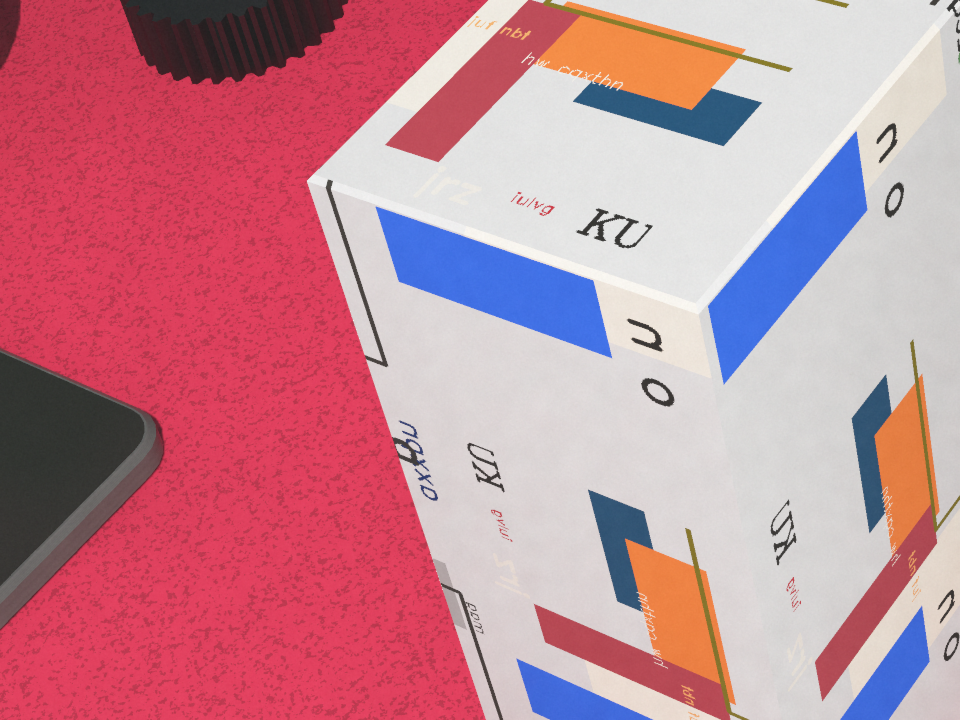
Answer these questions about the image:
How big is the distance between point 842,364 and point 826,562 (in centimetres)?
3.1

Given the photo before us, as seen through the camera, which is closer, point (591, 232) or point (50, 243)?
point (591, 232)

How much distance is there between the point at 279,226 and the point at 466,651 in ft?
0.64

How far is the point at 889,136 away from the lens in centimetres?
33.2

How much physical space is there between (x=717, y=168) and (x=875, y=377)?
4.5 centimetres

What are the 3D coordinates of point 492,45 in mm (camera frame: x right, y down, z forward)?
(2, -43, 350)

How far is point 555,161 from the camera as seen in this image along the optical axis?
0.33 metres

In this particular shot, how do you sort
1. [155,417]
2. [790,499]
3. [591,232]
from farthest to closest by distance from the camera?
[155,417]
[790,499]
[591,232]

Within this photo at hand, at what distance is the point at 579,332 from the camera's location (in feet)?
1.06

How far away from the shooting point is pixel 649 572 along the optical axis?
354mm

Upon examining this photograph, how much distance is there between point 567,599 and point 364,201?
0.240 ft

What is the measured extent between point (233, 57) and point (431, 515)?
25.9cm

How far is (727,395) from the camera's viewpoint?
1.041 ft

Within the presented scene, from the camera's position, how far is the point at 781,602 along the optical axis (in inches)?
13.68

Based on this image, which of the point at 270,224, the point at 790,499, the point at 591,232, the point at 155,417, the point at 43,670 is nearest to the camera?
the point at 591,232

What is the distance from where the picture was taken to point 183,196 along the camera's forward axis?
0.59 metres

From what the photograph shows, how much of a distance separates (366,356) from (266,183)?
23.6cm

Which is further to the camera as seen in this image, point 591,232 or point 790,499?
point 790,499

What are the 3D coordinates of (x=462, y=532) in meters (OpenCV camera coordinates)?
(-0.003, 0.025, 0.379)

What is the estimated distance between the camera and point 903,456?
36.5 centimetres

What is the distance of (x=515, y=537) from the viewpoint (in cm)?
37.0

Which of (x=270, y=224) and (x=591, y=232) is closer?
(x=591, y=232)

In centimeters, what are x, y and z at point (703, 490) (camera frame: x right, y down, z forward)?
(2.9, 1.7, 33.1)
